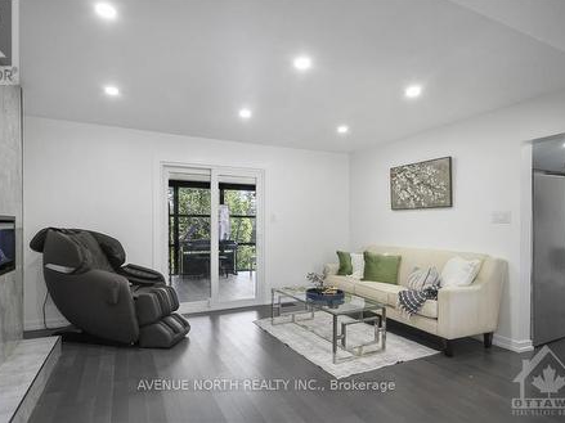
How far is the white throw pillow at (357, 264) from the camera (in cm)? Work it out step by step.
Edge pixels: (357, 252), (358, 279)
Actual span ≈ 38.9 cm
Apparent span = √((358 − 357)² + (279 − 252)²) = 27 px
Focal length ≈ 320 px
Depth = focal length × actual span ÷ apparent span = 320 × 38.9 ÷ 27 = 461.0 cm
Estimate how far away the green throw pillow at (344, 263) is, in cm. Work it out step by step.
Edge pixels: (343, 250), (344, 275)
Actual span ≈ 37.1 cm
Apparent span = √((344 − 343)² + (275 − 250)²) = 25 px
Depth = focal length × actual span ÷ apparent span = 320 × 37.1 ÷ 25 = 474.9 cm
